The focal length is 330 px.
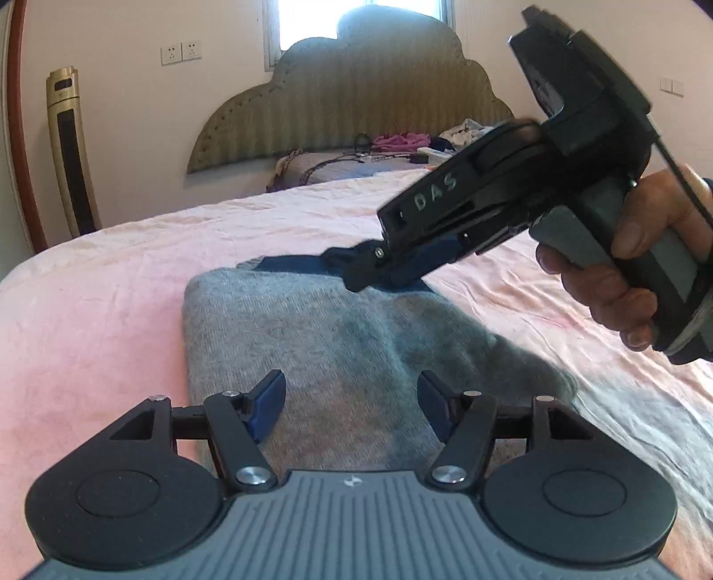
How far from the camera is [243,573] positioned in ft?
0.11

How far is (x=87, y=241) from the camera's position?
0.48 metres

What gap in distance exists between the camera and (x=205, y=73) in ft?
3.31

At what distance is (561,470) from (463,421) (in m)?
0.03

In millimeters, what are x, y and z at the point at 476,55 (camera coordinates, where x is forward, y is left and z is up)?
(1513, -754, 1450)

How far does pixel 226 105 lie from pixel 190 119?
156 mm

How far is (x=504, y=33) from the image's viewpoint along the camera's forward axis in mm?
1493

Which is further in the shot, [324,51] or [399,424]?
[324,51]

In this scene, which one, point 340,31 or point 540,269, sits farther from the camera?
point 340,31

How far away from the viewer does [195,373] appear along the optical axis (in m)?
0.17

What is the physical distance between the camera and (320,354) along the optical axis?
0.18 metres

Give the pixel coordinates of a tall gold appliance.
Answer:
[71,151]

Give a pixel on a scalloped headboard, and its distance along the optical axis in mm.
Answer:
(357, 98), 1329 mm

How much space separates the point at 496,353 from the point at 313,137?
137.7 centimetres

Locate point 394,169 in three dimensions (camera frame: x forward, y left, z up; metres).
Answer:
(1.017, -0.140, 0.412)

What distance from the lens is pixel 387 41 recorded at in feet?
4.07

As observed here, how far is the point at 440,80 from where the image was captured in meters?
1.47

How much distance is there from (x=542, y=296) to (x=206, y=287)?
0.983 feet

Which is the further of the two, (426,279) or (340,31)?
(340,31)
